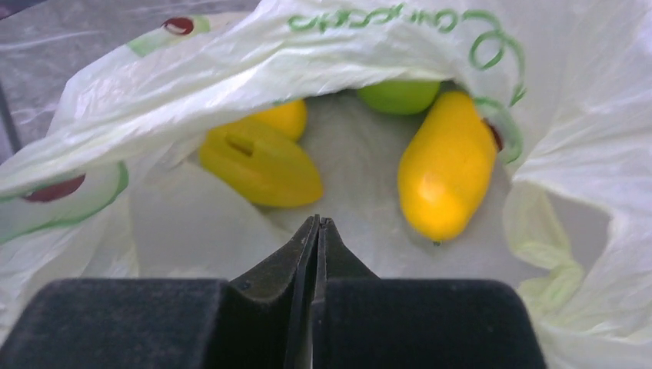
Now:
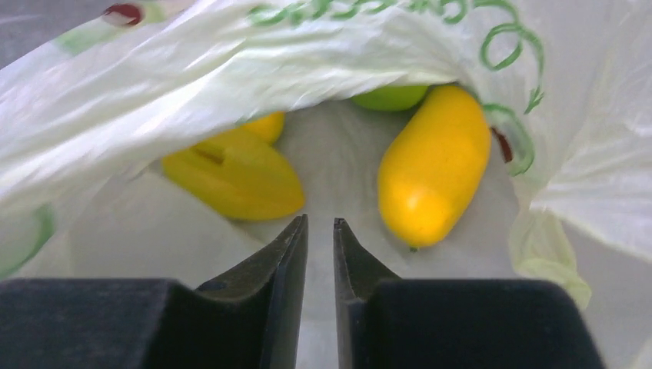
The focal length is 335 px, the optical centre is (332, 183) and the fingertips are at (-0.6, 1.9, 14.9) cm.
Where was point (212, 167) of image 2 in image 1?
[243, 158]
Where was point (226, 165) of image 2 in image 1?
[255, 157]
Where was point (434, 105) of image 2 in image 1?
[442, 109]
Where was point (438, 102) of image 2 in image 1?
[445, 107]
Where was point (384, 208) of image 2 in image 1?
[404, 205]
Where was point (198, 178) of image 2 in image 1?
[230, 167]
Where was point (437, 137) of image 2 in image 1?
[446, 139]
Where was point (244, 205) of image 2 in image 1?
[269, 193]
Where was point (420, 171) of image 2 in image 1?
[433, 169]
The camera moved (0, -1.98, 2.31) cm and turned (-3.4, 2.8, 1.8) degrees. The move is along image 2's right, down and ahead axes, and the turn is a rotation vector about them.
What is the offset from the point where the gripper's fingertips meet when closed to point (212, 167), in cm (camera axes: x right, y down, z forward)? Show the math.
In image 1: (243, 158)
Lens distortion: small
Without the rotation = (243, 158) rotated by (3.4, -2.8, -1.8) degrees = (224, 141)
Shift in y = 141 − 167 = -26 px
Pixels from centre = 141 − 183 = -42 px
Depth = (focal length × move down − pixels from centre × move ahead) ÷ shift = (335 × (-1.98) − (-42) × 2.31) ÷ (-26) = (-663.3 − (-97.02)) ÷ (-26) = -566.28 ÷ (-26) = 21.8 cm
Right of the camera = (x − centre x) × depth ÷ focal length = (212 − 332) × 21.8 ÷ 335 = -7.8 cm
Down from the camera = (y − centre y) × depth ÷ focal length = (167 − 183) × 21.8 ÷ 335 = -1.0 cm
Offset = (right, down, depth) − fingertips = (-7.8, -1.0, 21.8) − (-0.6, 1.9, 14.9) = (-7.2, -2.9, 6.9) cm
Between the fingers? no
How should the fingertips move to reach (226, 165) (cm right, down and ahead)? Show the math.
In image 1: (255, 157)
Lens distortion: small
Without the rotation = (255, 157) rotated by (3.4, -2.8, -1.8) degrees = (236, 139)
Shift in y = 139 − 165 = -26 px
Pixels from centre = 139 − 183 = -44 px
Depth = (focal length × move down − pixels from centre × move ahead) ÷ shift = (335 × (-1.98) − (-44) × 2.31) ÷ (-26) = (-663.3 − (-101.64)) ÷ (-26) = -561.66 ÷ (-26) = 21.6 cm
Right of the camera = (x − centre x) × depth ÷ focal length = (226 − 332) × 21.6 ÷ 335 = -6.8 cm
Down from the camera = (y − centre y) × depth ÷ focal length = (165 − 183) × 21.6 ÷ 335 = -1.2 cm
Offset = (right, down, depth) − fingertips = (-6.8, -1.2, 21.6) − (-0.6, 1.9, 14.9) = (-6.2, -3.1, 6.7) cm
Between the fingers? no
